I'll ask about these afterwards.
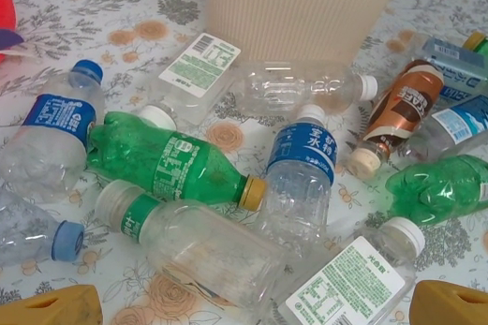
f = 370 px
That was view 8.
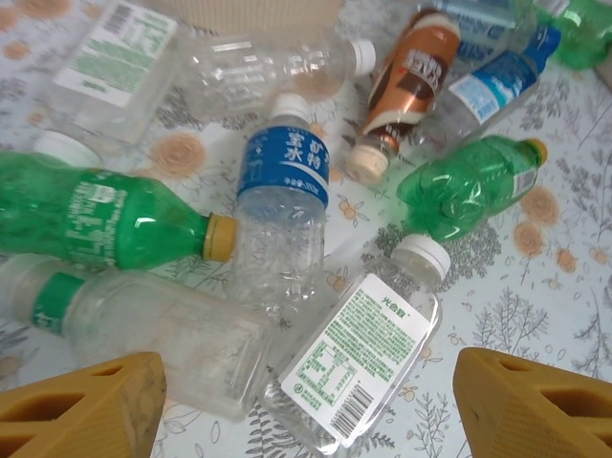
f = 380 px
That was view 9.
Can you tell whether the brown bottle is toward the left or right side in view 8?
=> right
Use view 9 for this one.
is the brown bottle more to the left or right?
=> right
